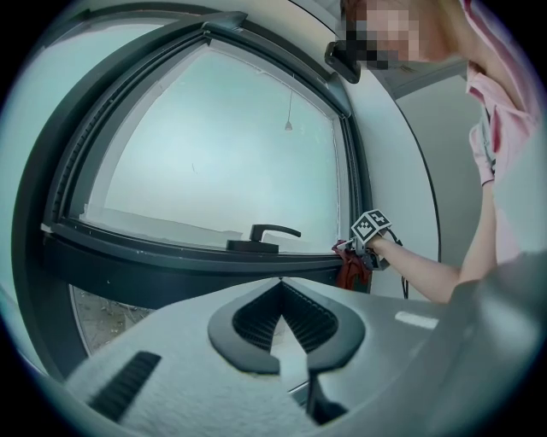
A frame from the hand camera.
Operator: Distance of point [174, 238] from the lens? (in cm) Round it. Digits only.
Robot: 22
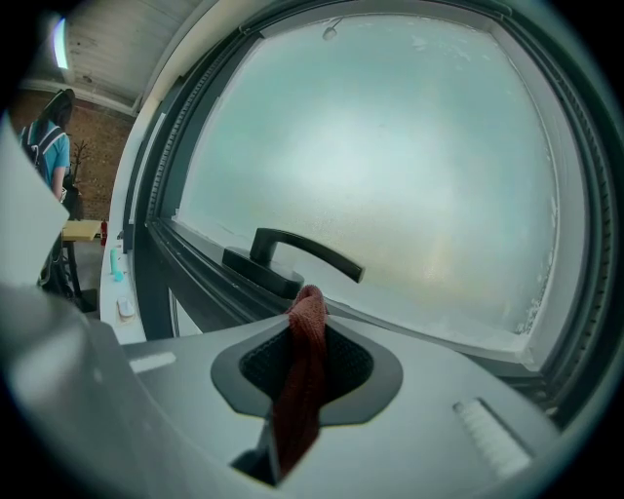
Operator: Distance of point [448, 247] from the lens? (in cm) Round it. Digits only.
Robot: 12
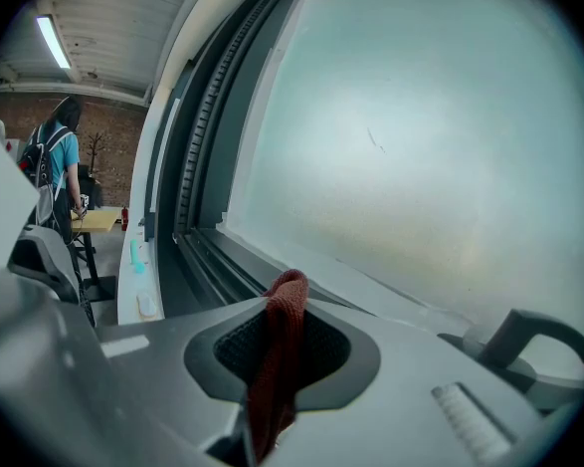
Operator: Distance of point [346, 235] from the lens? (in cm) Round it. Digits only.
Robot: 14
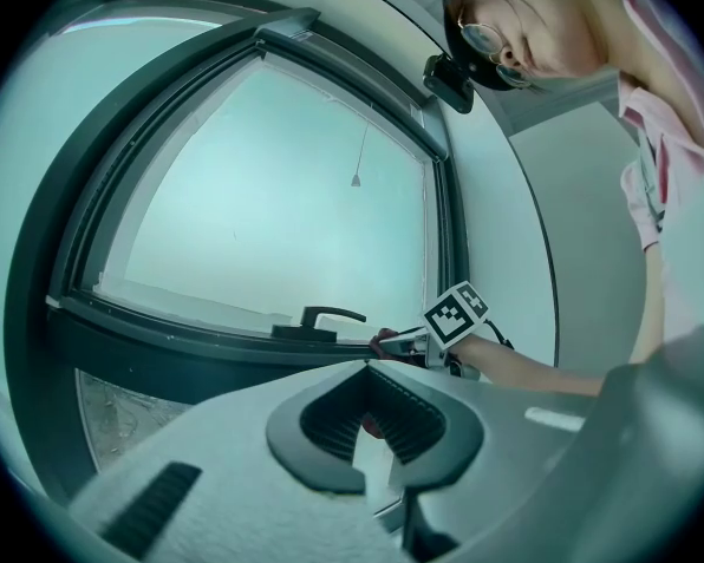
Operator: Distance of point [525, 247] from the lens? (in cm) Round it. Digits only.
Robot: 41
